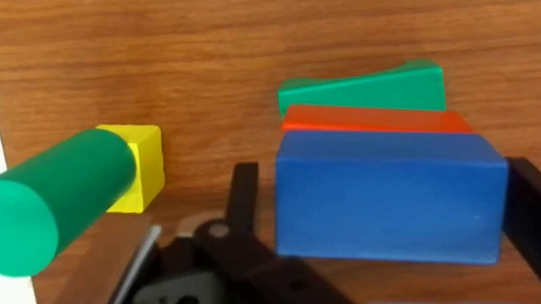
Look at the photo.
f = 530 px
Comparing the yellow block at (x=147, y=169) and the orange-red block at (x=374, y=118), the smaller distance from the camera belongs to the orange-red block.
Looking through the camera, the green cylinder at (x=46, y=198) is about 0.15m away.
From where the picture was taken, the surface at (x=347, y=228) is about 0.14m away.
